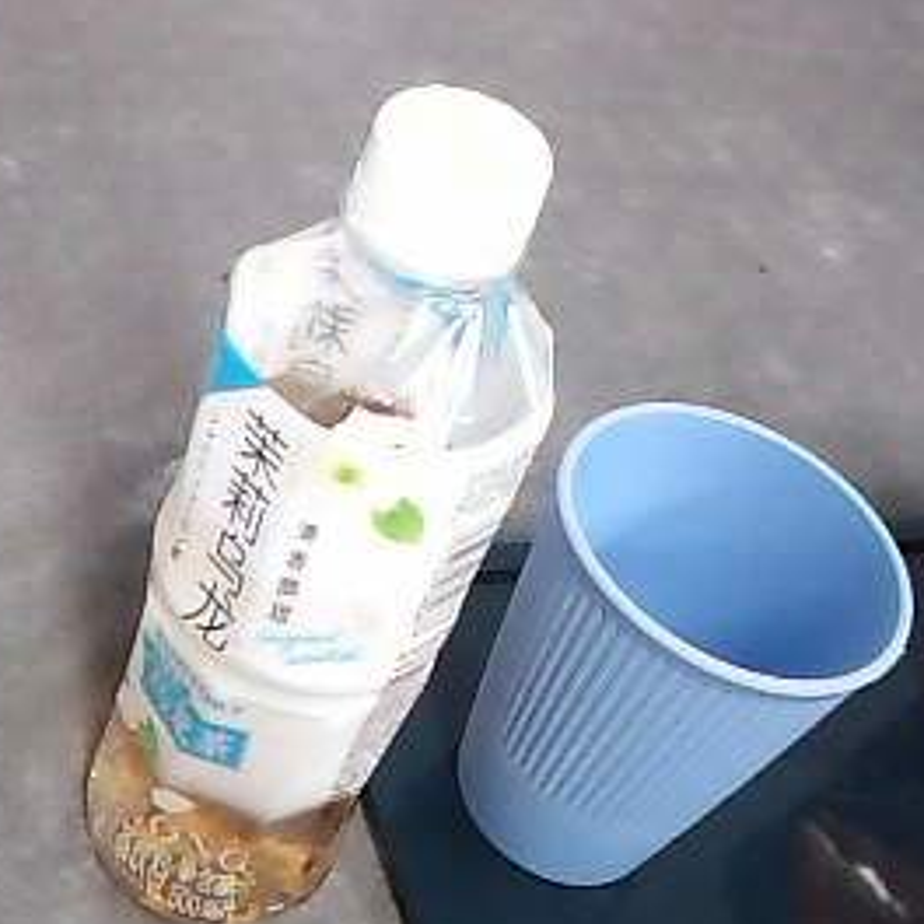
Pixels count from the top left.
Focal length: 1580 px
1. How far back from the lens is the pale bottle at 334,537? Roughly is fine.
Roughly 28 cm.
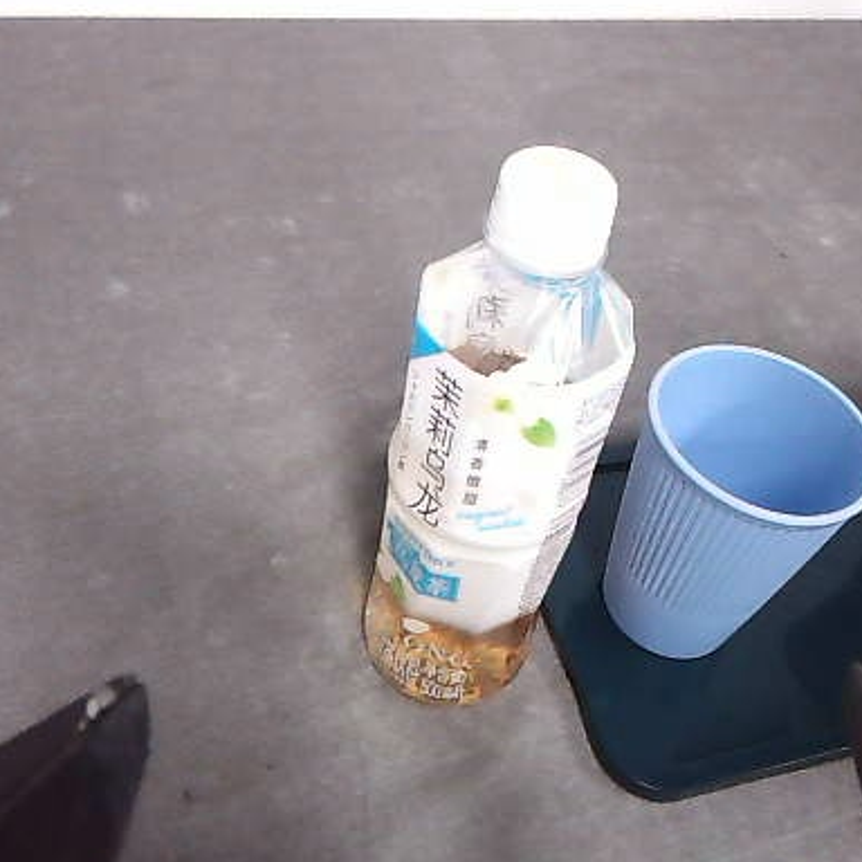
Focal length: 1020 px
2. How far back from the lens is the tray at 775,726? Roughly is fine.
Roughly 40 cm.
